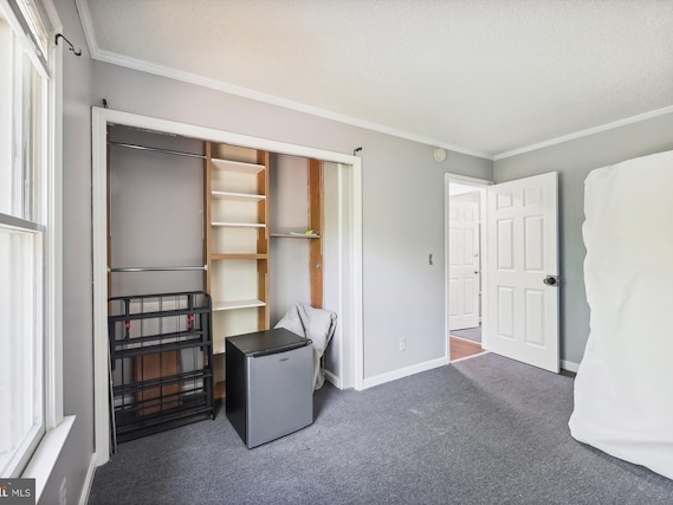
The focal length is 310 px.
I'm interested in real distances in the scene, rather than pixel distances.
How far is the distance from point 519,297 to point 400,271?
5.00 ft

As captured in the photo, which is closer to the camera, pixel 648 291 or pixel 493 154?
pixel 648 291

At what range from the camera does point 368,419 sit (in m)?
2.34

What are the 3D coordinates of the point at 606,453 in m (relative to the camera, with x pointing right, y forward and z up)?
(1.66, 1.95, -1.24)

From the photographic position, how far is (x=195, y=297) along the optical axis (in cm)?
260

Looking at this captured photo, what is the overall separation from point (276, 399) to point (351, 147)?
6.99 ft

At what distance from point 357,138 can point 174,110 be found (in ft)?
4.92

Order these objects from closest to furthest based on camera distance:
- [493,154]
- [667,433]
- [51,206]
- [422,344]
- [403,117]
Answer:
1. [51,206]
2. [667,433]
3. [403,117]
4. [422,344]
5. [493,154]

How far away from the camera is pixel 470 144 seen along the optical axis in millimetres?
3503

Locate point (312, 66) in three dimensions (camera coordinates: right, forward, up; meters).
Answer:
(-0.15, 2.00, 1.19)

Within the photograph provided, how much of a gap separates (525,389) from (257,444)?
2.36 meters

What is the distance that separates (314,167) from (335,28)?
1.54 meters

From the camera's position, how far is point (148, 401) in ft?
7.22

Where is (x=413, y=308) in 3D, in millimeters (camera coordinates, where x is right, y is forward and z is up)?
(786, 3223, -569)

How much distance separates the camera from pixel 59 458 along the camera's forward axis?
110 centimetres

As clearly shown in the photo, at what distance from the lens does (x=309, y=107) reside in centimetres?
254

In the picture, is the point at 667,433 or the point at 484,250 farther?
the point at 484,250

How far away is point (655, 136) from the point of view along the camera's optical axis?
2.73 metres

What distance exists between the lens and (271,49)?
1.82 metres

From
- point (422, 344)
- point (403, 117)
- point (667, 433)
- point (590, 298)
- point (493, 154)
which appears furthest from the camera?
point (493, 154)

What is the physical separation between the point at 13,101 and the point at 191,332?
1.67 metres

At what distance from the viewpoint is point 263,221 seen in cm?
279

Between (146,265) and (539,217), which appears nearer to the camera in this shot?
(146,265)
